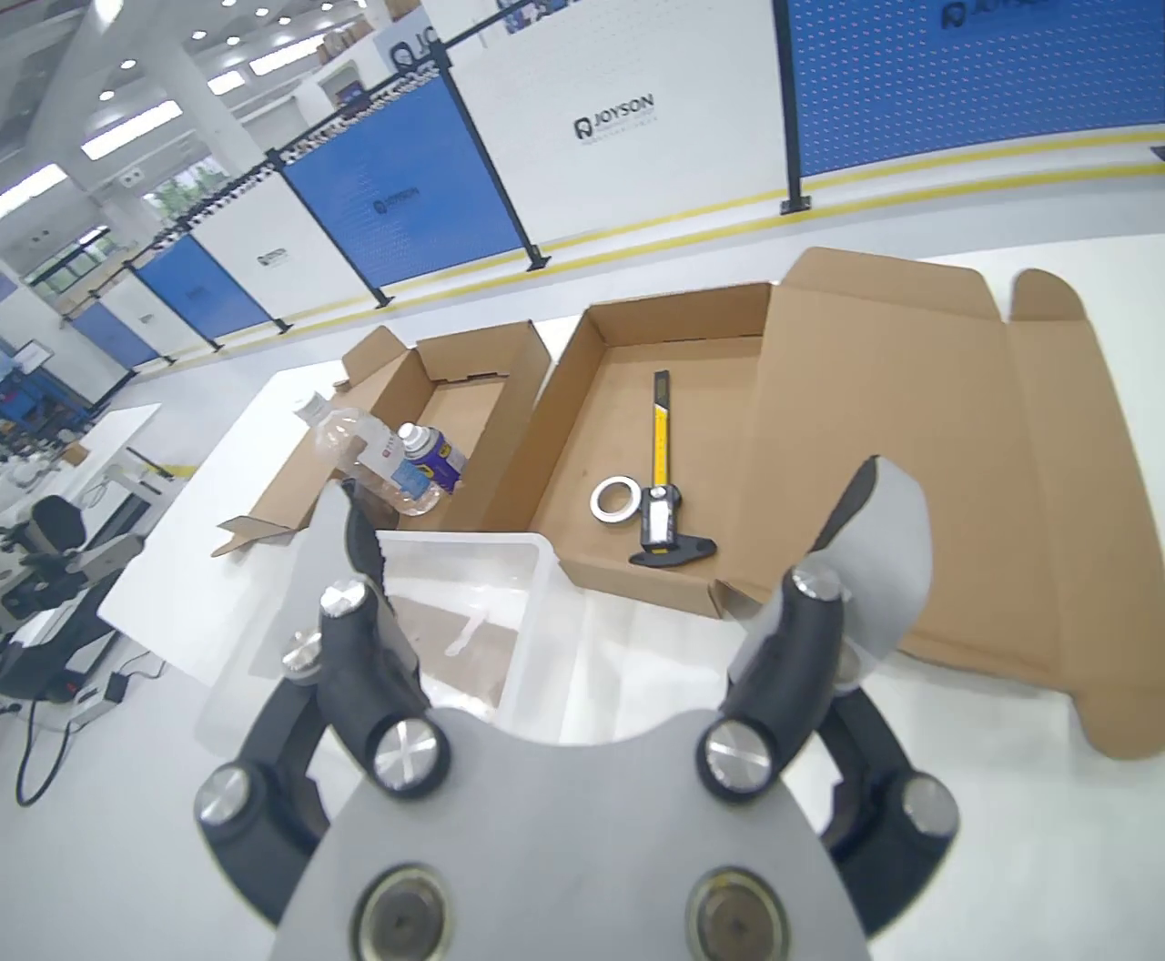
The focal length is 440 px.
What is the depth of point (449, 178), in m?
2.519
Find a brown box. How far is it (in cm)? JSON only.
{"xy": [904, 361], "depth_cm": 35.5}
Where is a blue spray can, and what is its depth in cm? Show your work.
Location: (426, 445)
Opposite edges: (401, 425), (460, 477)
Apparent size = √((460 - 401)² + (477 - 425)²) = 79 px
Real size ≈ 8.0 cm
Depth = focal length · real size / apparent size = 440 · 8.0 / 79 = 44.6 cm
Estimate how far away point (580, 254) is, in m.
2.639
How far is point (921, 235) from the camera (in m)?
1.644
